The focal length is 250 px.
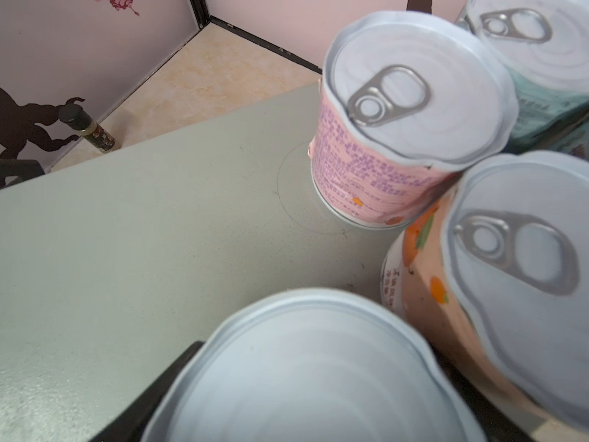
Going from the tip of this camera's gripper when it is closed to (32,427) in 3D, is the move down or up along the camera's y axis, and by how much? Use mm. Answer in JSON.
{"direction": "down", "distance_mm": 31}

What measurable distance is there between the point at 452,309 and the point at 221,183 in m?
0.125

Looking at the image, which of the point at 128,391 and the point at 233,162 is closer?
the point at 128,391

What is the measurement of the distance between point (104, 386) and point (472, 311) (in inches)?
5.66

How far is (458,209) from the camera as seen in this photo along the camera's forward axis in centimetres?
7.5

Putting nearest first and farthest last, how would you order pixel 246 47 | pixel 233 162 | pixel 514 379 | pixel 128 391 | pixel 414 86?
pixel 514 379
pixel 414 86
pixel 128 391
pixel 233 162
pixel 246 47

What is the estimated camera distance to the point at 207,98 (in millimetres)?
616

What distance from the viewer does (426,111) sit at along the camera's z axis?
0.287 feet

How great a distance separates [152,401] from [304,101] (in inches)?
6.34

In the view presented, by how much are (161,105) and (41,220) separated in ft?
1.877

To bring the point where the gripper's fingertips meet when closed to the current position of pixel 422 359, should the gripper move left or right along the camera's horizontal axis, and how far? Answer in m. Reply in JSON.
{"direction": "right", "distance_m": 0.027}

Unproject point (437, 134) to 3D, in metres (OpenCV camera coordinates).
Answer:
(0.051, -0.029, 0.084)

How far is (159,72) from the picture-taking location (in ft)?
2.116

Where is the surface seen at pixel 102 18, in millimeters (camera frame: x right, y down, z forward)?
(-425, -423, 555)

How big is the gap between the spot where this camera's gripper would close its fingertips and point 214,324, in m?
0.049

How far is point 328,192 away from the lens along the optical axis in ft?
0.424

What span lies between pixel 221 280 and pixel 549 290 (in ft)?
0.407

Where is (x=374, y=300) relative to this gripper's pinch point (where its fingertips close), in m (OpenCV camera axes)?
(0.036, -0.009, 0.026)

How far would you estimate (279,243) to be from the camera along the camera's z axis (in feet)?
0.440

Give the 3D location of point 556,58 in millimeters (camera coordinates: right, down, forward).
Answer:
(112, -65, 97)

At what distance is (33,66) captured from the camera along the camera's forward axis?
50.5 cm

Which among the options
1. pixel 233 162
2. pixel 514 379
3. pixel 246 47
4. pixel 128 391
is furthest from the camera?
pixel 246 47

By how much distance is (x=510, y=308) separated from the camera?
64 mm

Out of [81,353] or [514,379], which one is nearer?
[514,379]

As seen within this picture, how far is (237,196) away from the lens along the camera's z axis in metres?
0.144

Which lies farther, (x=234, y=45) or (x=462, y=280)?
(x=234, y=45)

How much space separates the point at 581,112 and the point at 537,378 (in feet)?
0.362
